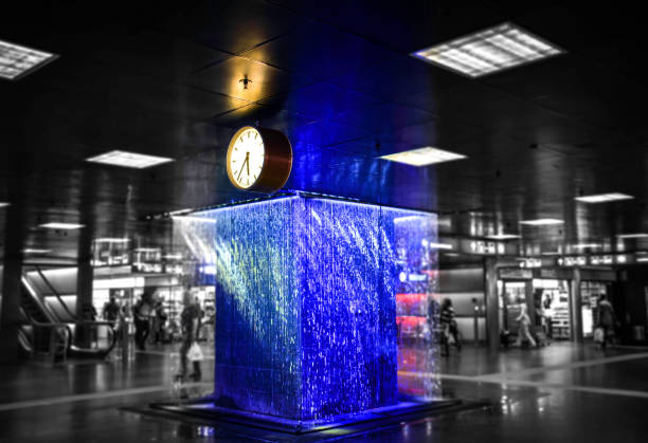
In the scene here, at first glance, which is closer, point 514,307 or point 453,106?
point 453,106

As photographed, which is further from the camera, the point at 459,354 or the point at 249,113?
the point at 459,354

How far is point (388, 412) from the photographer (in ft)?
26.5

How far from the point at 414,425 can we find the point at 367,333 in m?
1.46

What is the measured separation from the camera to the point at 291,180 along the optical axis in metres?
7.81

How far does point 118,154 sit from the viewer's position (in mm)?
7105

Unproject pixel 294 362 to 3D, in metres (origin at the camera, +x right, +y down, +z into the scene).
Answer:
(-0.36, 1.74, 7.70)

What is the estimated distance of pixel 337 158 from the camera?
23.8 ft

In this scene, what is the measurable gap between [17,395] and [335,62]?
29.2 feet

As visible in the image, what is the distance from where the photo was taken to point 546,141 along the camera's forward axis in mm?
6711

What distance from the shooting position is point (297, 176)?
7.78 metres

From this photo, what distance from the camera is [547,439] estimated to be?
6609 mm

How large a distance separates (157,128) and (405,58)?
2780 mm

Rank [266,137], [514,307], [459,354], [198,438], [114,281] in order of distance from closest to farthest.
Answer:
[266,137] → [198,438] → [459,354] → [514,307] → [114,281]

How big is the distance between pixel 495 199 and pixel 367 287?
3015 mm

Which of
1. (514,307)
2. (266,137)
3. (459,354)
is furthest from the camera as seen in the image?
(514,307)

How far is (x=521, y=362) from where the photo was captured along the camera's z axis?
1527 centimetres

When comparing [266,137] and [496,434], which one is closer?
[266,137]

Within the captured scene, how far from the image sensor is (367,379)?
8406 millimetres

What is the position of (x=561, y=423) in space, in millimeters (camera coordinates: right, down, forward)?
(2844, 2420, 7438)

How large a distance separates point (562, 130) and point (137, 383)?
30.1 ft

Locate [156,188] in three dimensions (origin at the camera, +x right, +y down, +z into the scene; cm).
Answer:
(-240, -47, 890)

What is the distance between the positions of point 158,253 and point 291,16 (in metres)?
16.0
